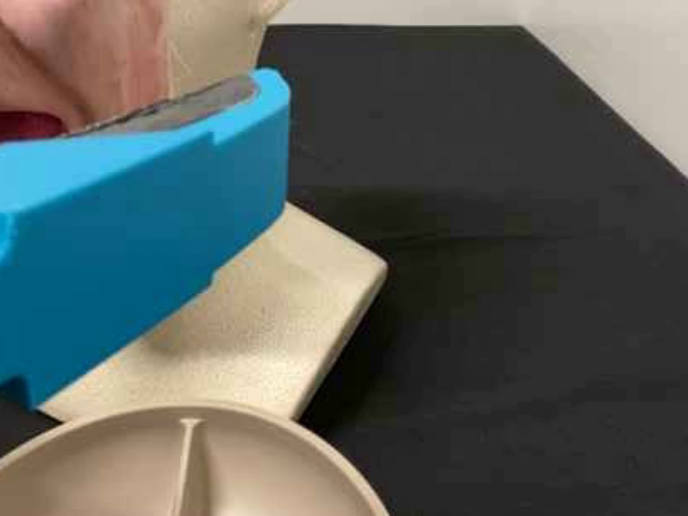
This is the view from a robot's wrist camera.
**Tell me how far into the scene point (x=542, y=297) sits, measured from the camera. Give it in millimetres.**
502 millimetres

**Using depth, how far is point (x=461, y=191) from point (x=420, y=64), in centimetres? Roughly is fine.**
34 centimetres

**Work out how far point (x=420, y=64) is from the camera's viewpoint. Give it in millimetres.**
911 millimetres

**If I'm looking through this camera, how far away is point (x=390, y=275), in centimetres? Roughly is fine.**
52 centimetres

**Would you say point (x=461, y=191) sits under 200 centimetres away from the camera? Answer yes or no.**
yes

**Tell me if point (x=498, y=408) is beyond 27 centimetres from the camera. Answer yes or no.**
yes

